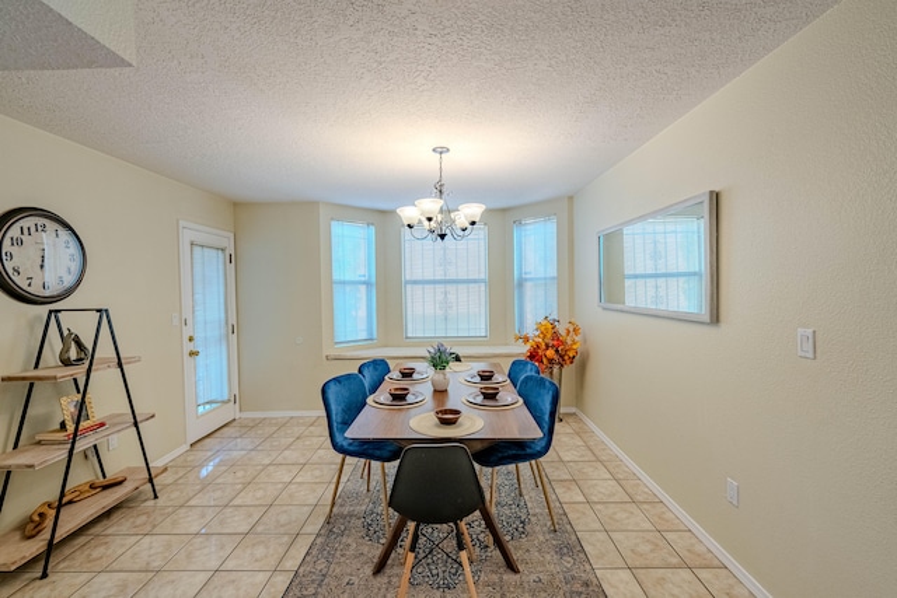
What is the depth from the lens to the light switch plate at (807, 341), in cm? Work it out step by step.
Opposite edges: (806, 328), (806, 359)
Real size across the line of sight: about 12.3 cm
Apparent size = 359 - 328 = 31 px
Focal length: about 400 px
Distance = focal length * real size / apparent size = 400 * 12.3 / 31 = 158.7 cm
